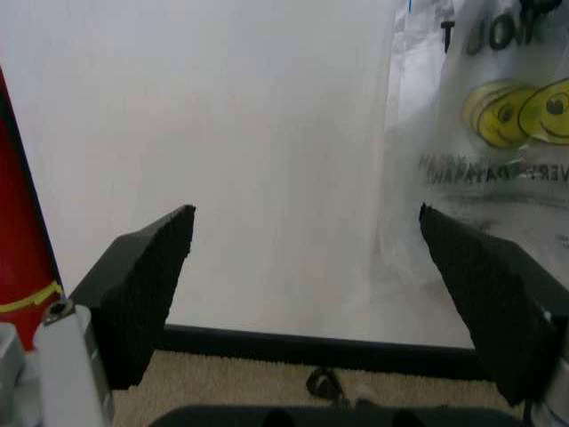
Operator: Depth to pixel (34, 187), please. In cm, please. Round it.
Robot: Roughly 53 centimetres from the viewpoint.
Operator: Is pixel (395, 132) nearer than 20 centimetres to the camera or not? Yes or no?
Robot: no
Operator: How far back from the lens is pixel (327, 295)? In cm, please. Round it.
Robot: 52 centimetres from the camera.
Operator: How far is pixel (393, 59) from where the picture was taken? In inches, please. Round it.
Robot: Looks like 15 inches.
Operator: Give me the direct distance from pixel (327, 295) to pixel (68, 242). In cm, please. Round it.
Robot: Roughly 50 centimetres.
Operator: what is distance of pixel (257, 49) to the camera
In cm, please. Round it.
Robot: Roughly 42 centimetres.
